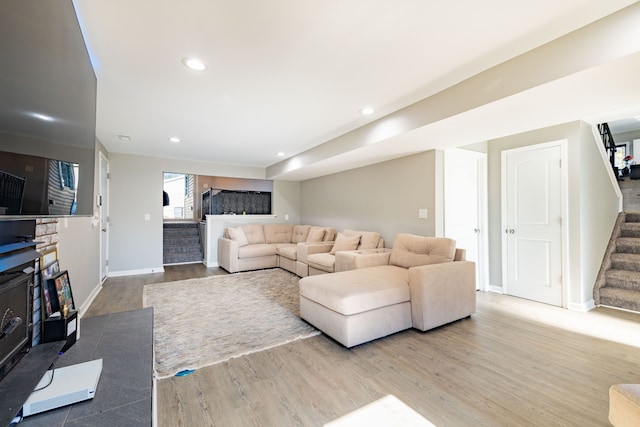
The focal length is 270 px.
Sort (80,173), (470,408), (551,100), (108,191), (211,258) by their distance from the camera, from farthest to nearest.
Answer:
1. (211,258)
2. (108,191)
3. (551,100)
4. (470,408)
5. (80,173)

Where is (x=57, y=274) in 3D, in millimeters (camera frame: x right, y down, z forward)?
(-1529, 355, 1598)

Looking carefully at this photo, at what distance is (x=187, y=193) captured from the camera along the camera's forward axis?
32.9ft

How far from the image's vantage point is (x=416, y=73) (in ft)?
7.37

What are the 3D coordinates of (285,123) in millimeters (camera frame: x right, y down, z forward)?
(-441, -1150, 3504)

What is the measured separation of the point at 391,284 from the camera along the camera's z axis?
2721 mm

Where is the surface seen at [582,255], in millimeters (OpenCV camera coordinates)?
(3165, 506, 3307)

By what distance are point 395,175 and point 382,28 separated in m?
2.81

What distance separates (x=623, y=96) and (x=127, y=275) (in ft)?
22.7

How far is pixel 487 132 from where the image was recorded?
2.96 m

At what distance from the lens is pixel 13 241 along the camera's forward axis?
1.26 m

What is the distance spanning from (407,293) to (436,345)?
19.9 inches

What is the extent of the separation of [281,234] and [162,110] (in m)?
3.92

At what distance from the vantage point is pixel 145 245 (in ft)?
17.5

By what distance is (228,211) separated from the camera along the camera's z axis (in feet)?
28.0

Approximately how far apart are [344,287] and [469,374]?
1.15 metres

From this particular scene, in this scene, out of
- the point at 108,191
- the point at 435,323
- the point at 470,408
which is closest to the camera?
the point at 470,408

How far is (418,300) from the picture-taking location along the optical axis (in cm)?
269

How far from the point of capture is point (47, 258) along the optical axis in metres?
1.65

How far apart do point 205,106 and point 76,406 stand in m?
2.71

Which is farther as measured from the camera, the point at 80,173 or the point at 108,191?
the point at 108,191

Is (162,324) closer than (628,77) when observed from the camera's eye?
No

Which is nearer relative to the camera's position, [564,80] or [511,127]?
[564,80]
